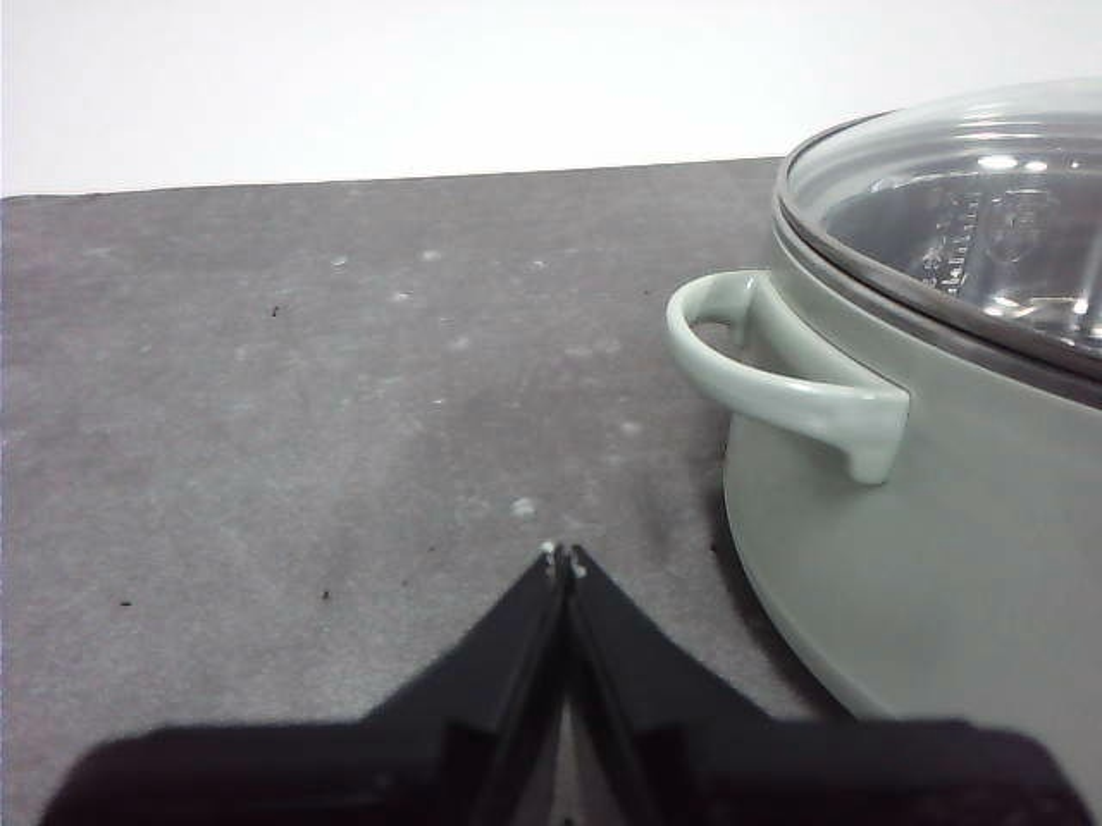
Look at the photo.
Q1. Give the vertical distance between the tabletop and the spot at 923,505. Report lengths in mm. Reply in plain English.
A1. Relative to the tabletop, the height of the spot at 923,505 is 101mm.

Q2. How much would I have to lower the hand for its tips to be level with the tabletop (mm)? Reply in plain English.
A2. To bring its tips level with the tabletop, the hand must descend 122mm.

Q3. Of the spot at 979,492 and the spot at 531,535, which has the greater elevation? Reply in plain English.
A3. Of the spot at 979,492 and the spot at 531,535, the spot at 979,492 is higher.

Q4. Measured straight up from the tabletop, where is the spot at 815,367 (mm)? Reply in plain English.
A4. Relative to the tabletop, the height of the spot at 815,367 is 119mm.

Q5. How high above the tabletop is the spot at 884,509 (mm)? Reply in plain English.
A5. Relative to the tabletop, the height of the spot at 884,509 is 95mm.

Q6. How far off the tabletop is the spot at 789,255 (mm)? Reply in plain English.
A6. Measured up from the tabletop, the spot at 789,255 is at 135mm.

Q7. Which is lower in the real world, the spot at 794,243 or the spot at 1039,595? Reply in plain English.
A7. Of the spot at 794,243 and the spot at 1039,595, the spot at 1039,595 is lower.

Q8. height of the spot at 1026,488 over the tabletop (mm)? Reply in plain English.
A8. The spot at 1026,488 is 116mm above the tabletop.

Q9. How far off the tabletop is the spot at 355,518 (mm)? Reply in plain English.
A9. Measured up from the tabletop, the spot at 355,518 is at 0mm.

